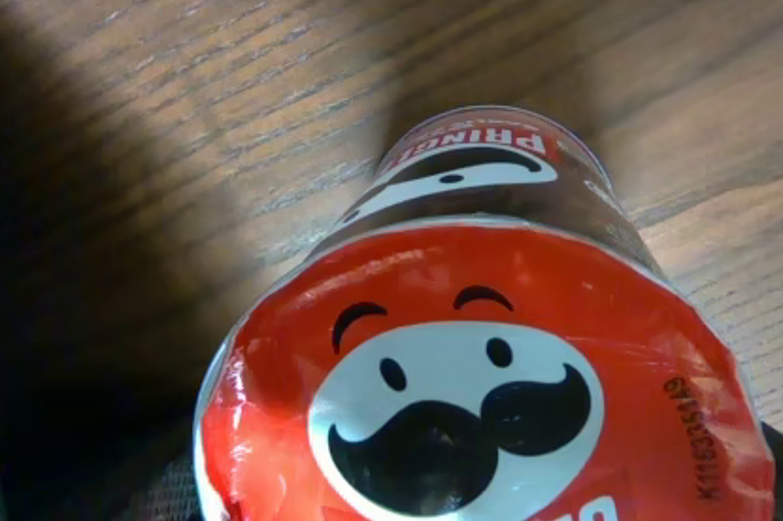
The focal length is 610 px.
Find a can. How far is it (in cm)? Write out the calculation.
Pixel: (474, 404)
Edges: (229, 336), (716, 336)
Size in pixels = 716 − 229 = 487 px
Actual size ≈ 5.3 cm
Depth = focal length × actual size / size in pixels = 610 × 5.3 / 487 = 6.6 cm
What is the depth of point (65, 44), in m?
0.16
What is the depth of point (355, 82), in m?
0.16
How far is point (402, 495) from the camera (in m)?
0.06
